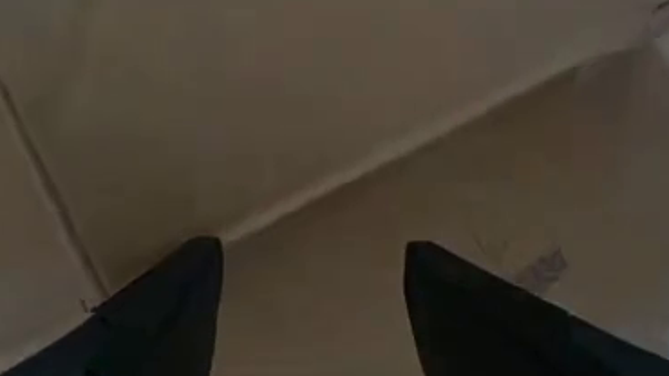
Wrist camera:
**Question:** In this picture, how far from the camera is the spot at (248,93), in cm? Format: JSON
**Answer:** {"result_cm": 12.3}

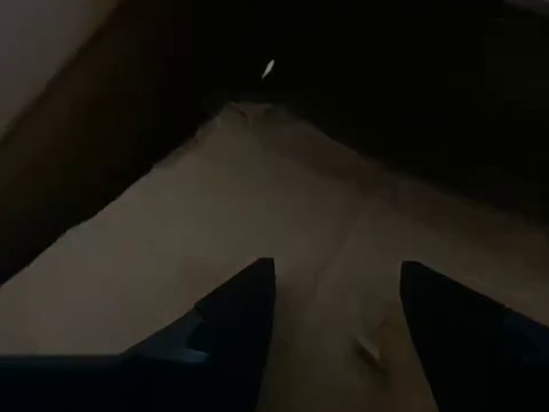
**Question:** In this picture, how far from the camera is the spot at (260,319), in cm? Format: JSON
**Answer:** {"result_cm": 8.4}

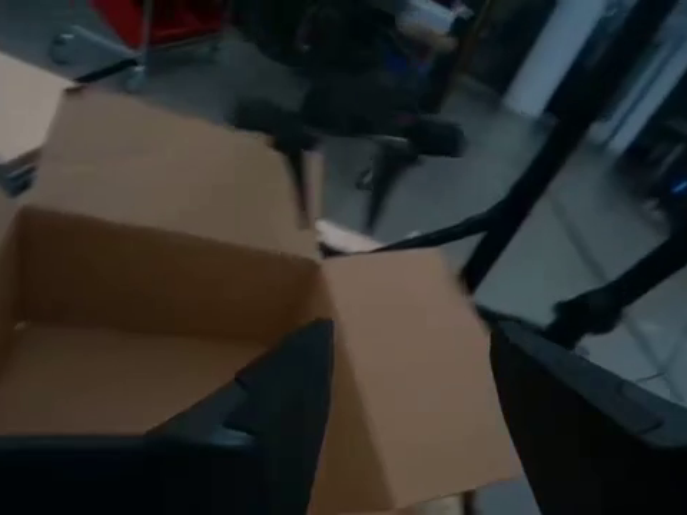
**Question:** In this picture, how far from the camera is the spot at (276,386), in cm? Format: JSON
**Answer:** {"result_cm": 7.3}

